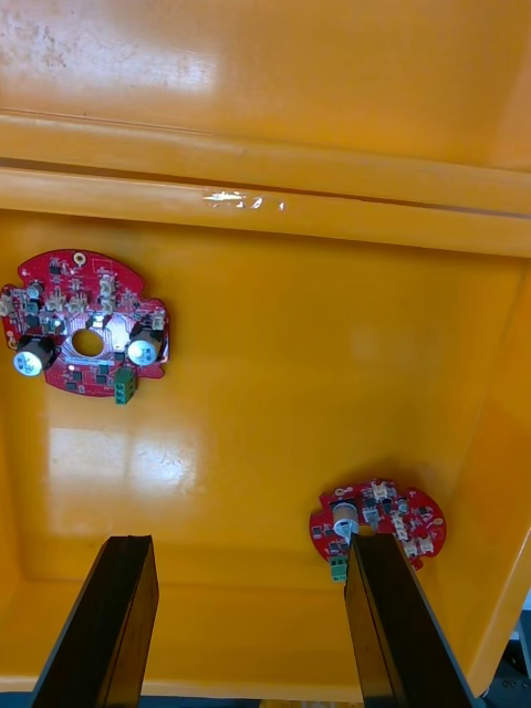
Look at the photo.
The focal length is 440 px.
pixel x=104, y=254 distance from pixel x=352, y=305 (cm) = 13.9
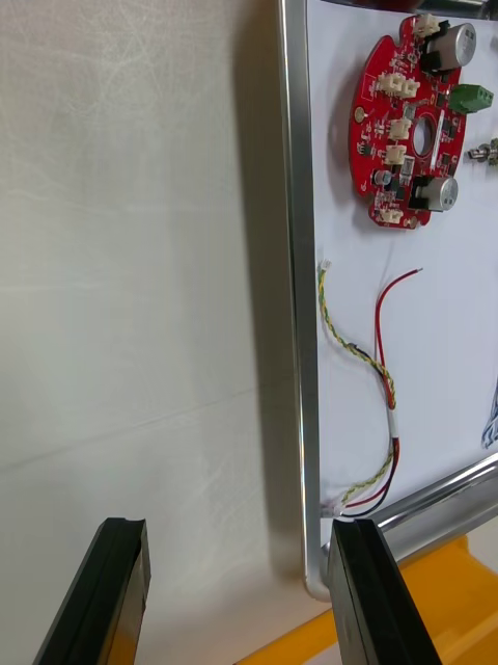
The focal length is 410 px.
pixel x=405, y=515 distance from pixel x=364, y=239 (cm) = 21.4
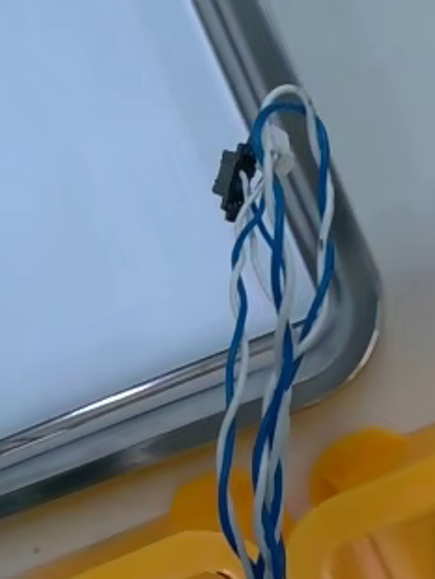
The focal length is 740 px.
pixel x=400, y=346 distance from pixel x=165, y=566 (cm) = 12.1
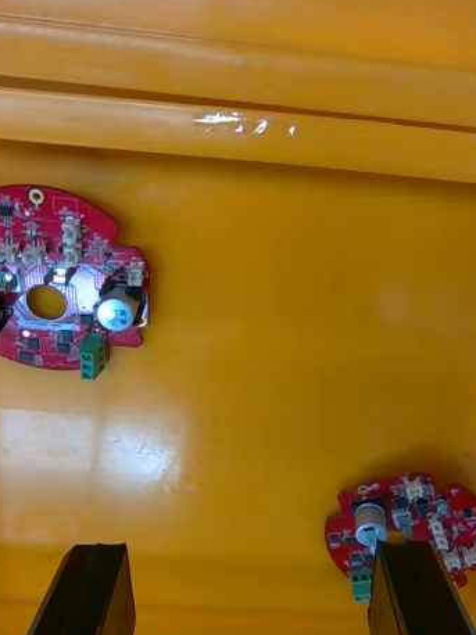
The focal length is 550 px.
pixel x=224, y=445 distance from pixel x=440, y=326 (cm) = 12.4
